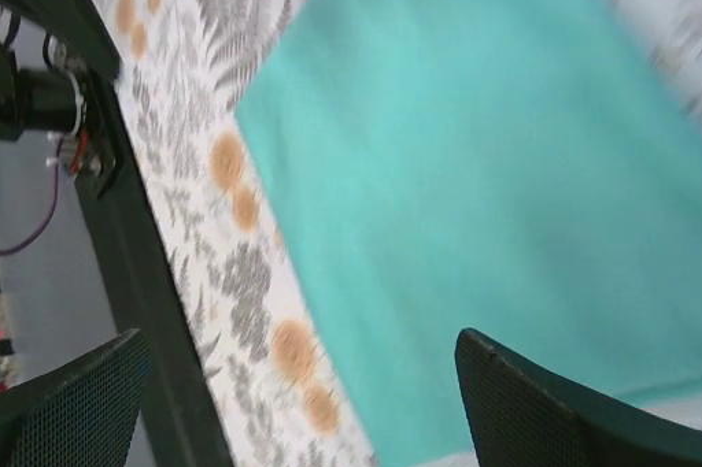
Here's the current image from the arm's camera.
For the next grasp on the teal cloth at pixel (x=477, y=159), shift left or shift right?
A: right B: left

A

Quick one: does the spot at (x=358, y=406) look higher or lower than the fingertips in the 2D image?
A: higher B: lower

B

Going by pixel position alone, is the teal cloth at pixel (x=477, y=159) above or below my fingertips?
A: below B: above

B

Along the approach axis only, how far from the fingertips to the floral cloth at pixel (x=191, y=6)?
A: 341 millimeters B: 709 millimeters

A

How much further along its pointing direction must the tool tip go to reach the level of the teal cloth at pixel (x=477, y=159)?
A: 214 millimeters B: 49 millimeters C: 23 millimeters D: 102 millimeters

D

